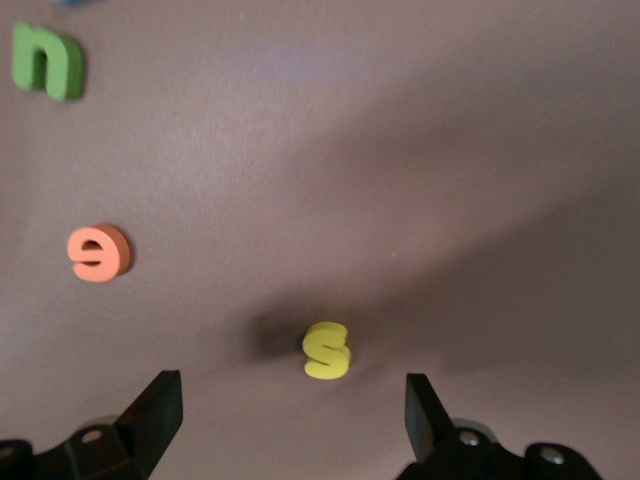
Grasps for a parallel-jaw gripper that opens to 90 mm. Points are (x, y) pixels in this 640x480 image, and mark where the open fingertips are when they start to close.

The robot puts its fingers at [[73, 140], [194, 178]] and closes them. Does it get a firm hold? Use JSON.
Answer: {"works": false, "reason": "misses"}

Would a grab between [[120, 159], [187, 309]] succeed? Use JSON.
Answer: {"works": false, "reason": "misses"}

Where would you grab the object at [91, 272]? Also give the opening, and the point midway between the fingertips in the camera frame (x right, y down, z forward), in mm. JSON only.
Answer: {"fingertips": [[76, 203], [126, 297]], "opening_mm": 48, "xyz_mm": [-101, 5, 177]}

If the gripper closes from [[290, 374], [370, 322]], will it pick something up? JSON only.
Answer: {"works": true}

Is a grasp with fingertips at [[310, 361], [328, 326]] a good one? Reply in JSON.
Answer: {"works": false, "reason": "too_narrow"}

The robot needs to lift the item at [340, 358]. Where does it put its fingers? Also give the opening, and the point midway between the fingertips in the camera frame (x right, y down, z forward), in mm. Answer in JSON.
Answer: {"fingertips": [[283, 351], [374, 343]], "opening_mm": 42, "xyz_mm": [3, 48, 174]}

